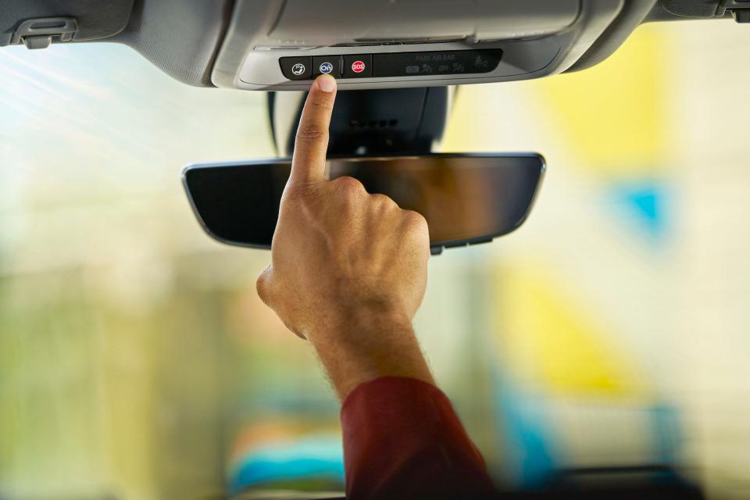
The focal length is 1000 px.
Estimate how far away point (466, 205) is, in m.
0.740
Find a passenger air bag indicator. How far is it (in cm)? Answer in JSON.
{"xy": [437, 62], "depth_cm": 62.4}
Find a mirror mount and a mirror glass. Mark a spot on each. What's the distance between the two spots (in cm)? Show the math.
Mirror mount: pixel (369, 121), depth: about 77.6 cm
Mirror glass: pixel (401, 179), depth: about 72.0 cm
Gap in the image plane: about 5.4 cm
Depth gap = 77.6 - 72.0 = 5.6 cm
Distance = sqrt(gap in the image plane^2 + depth gap^2) = sqrt(5.4^2 + 5.6^2) = 7.8 cm
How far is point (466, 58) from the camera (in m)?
0.628
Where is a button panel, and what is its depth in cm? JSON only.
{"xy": [393, 64], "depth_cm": 61.9}
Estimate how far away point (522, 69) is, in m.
0.651
